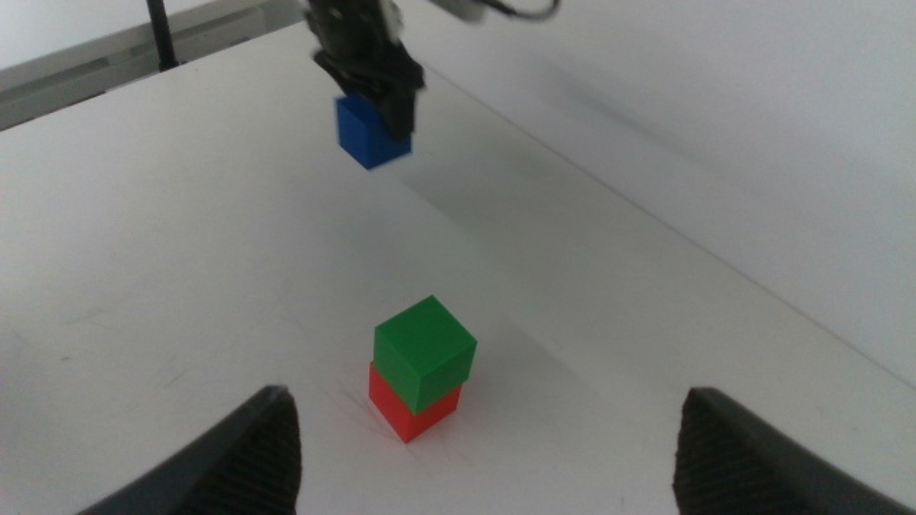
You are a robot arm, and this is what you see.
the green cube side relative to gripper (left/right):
left
